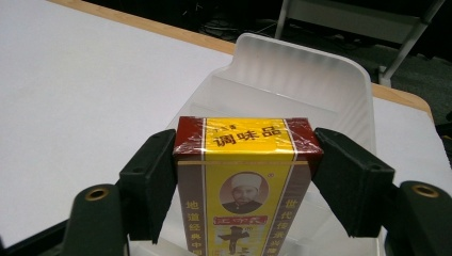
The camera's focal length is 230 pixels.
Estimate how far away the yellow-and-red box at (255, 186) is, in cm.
9.0
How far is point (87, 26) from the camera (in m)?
0.401
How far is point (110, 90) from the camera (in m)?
0.297
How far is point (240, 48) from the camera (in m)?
0.237
